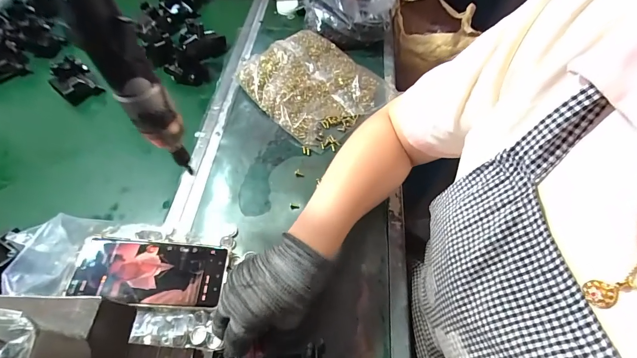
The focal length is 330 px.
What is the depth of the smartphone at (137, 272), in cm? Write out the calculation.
Edges: (75, 267), (223, 278)
Real span across the view: about 17.2 cm
Span in the image = sqrt((223 - 75)^2 + (278 - 267)^2) = 148 px
Distance = focal length * real span / span in the image = 330 * 17.2 / 148 = 38.4 cm
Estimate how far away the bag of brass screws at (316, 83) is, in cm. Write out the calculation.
Edges: (254, 54), (348, 133)
Real span across the view: about 21.8 cm
Span in the image = sqrt((348 - 254)^2 + (133 - 54)^2) = 123 px
Distance = focal length * real span / span in the image = 330 * 21.8 / 123 = 58.5 cm
